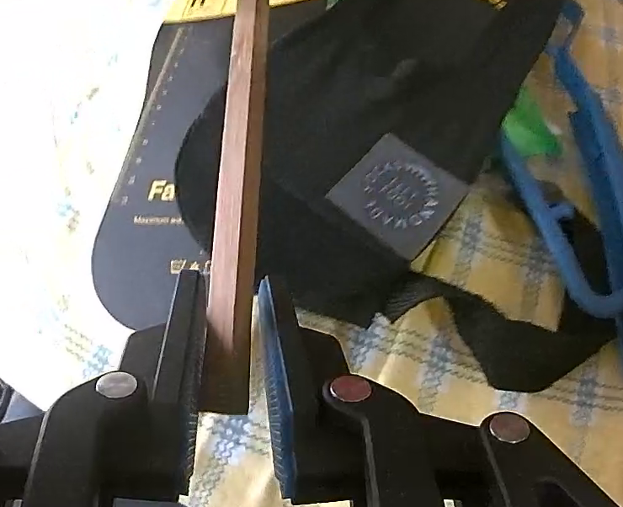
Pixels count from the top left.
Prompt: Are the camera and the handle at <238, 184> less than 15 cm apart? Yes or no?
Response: Yes.

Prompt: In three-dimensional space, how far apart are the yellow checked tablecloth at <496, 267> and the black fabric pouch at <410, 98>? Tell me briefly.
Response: Approximately 7.1 cm.

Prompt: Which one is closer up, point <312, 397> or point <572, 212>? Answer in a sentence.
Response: The nearer one is point <312, 397>.

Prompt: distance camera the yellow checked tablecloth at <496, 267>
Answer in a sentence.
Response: I'd estimate 18.9 cm.

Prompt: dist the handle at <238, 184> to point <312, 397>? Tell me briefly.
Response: Around 5.7 cm.

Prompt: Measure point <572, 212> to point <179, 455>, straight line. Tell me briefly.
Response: Straight line: 15.8 cm.

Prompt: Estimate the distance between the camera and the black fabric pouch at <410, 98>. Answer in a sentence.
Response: It's about 17.5 cm away.

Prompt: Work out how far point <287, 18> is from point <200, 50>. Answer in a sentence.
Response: That's roughly 4.4 cm.

